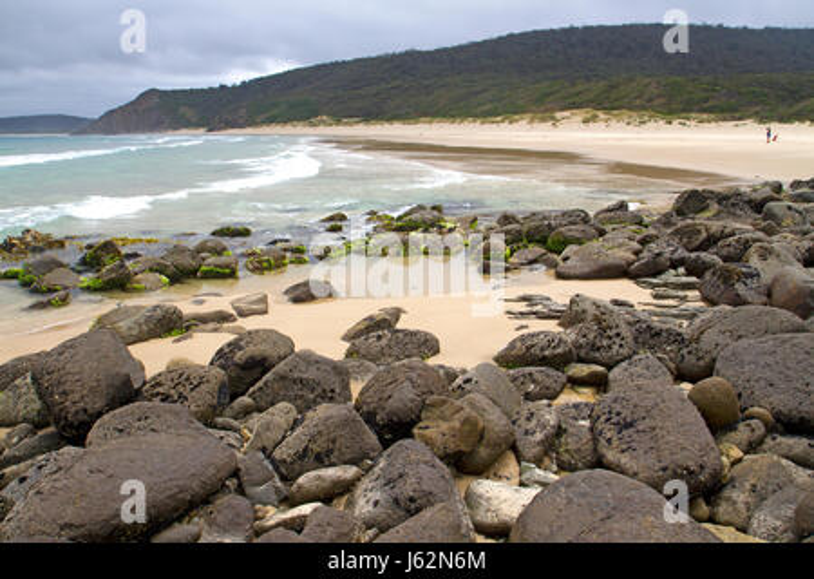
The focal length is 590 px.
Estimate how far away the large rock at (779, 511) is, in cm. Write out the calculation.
Edge pixels: (787, 487), (773, 542)
Physical size ≈ 27.0 cm
Apparent size = √((787 - 773)² + (542 - 487)²) = 57 px
Depth = focal length · physical size / apparent size = 590 · 27.0 / 57 = 279.5 cm
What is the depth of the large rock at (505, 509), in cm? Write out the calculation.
Edge pixels: (465, 491), (539, 491)
Physical size ≈ 37.0 cm
Apparent size = 539 - 465 = 74 px
Depth = focal length · physical size / apparent size = 590 · 37.0 / 74 = 295.0 cm
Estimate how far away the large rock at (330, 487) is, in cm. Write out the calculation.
Edge pixels: (289, 489), (361, 477)
Physical size ≈ 39.4 cm
Apparent size = √((361 - 289)² + (489 - 477)²) = 73 px
Depth = focal length · physical size / apparent size = 590 · 39.4 / 73 = 318.4 cm
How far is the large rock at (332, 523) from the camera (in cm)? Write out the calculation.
Edge pixels: (302, 530), (364, 530)
Physical size ≈ 28.8 cm
Apparent size = 364 - 302 = 62 px
Depth = focal length · physical size / apparent size = 590 · 28.8 / 62 = 274.1 cm
